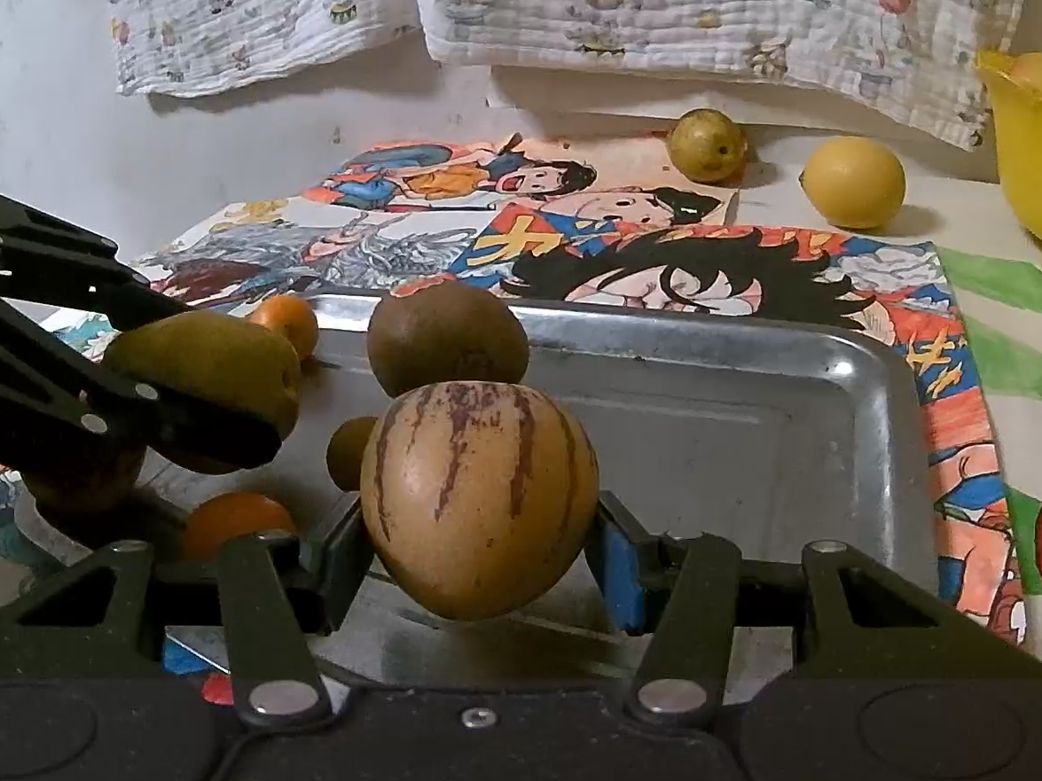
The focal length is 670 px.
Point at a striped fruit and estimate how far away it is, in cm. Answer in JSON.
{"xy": [479, 486], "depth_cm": 11.2}
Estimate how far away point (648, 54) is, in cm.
44.4
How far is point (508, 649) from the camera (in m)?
0.153
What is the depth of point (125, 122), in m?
0.832
